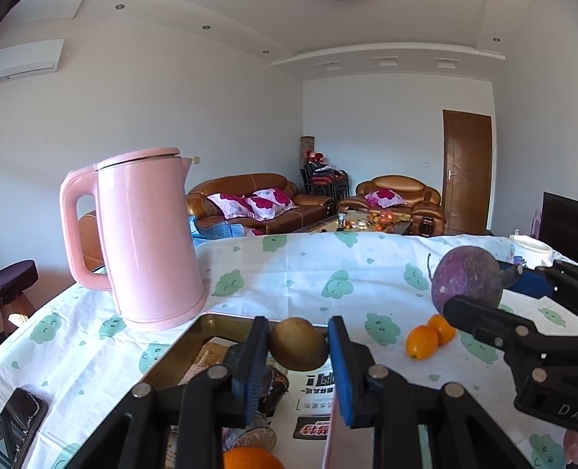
Give the depth of the spot at pixel x=459, y=321 relative to the camera. -> 10.6 cm
Give the depth of the tin seen at x=189, y=341 relative to the camera. -> 22.4 cm
Give the depth of the spot at pixel x=360, y=75 relative to the camera. -> 387.2 cm
